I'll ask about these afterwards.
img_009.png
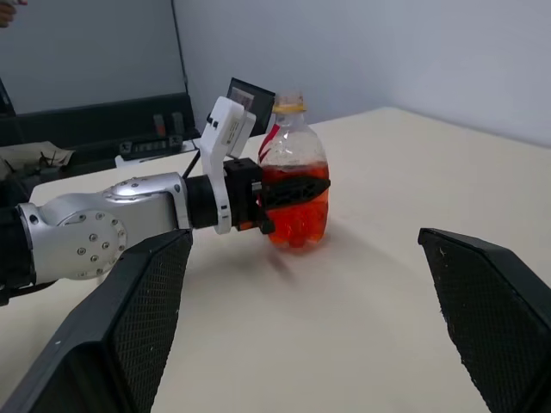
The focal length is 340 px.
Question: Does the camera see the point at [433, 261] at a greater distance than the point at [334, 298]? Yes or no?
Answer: no

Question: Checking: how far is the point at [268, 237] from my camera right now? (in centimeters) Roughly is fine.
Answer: ~39 centimeters

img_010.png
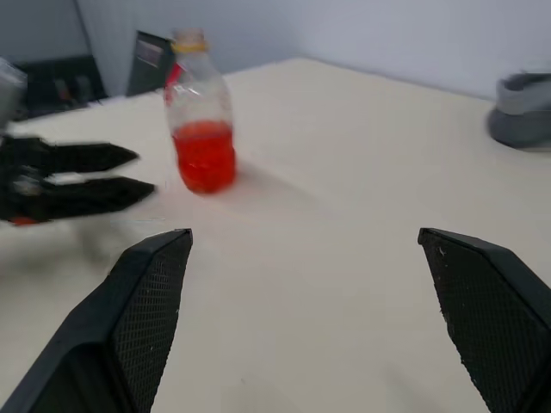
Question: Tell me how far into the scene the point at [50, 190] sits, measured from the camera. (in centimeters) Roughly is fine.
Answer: ~24 centimeters

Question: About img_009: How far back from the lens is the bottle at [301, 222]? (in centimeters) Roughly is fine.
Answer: ~34 centimeters

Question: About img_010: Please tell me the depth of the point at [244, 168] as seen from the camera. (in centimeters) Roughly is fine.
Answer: ~42 centimeters

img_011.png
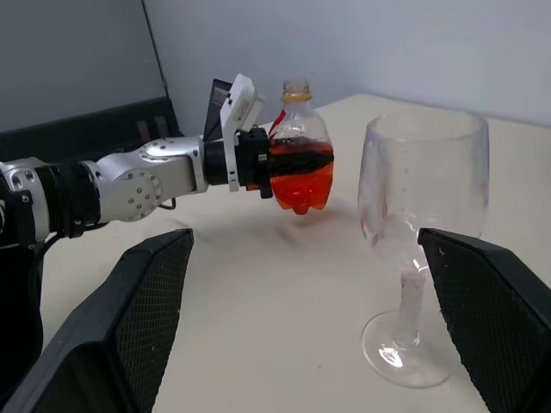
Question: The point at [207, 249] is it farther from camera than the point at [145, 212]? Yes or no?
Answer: yes

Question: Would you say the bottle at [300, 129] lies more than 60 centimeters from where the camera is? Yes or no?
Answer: no

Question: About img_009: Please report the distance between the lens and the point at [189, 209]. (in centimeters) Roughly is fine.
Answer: ~30 centimeters

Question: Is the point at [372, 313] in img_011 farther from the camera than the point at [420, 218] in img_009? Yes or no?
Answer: no

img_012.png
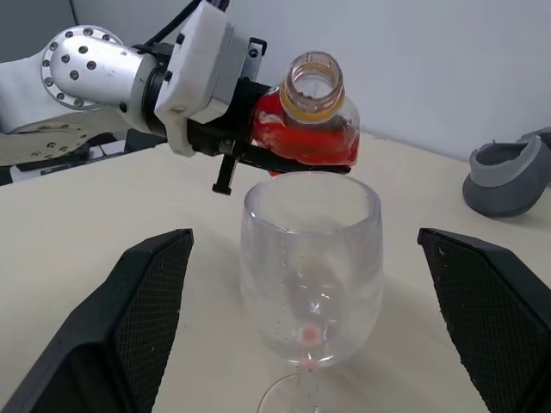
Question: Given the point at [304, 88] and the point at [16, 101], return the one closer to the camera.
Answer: the point at [304, 88]

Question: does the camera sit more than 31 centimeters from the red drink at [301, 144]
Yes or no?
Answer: no

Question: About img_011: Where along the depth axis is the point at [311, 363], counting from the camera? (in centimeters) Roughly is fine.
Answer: ~26 centimeters

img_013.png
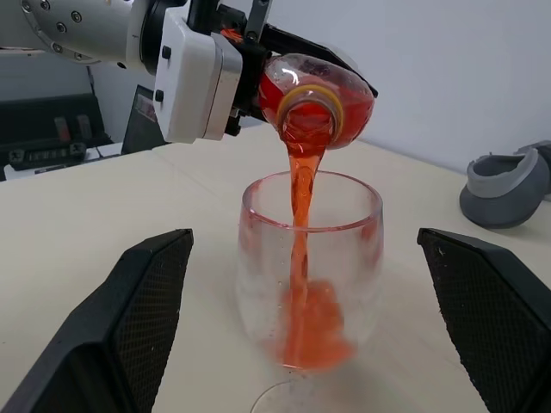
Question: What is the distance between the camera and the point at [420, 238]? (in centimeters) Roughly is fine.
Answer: ~11 centimeters

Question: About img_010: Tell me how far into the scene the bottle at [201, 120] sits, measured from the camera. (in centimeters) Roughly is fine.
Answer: ~32 centimeters

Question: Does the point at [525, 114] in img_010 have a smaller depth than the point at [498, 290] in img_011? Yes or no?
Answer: no

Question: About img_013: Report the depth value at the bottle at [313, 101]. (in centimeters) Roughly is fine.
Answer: ~16 centimeters

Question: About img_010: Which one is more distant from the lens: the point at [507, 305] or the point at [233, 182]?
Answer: the point at [233, 182]

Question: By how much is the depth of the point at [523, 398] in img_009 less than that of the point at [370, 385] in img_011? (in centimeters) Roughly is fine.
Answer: 18 centimeters

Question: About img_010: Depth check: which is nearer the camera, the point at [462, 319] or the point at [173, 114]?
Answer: the point at [462, 319]

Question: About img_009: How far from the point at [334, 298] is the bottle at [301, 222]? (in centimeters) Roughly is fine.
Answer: ~8 centimeters

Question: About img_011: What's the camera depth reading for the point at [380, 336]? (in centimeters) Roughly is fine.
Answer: ~28 centimeters

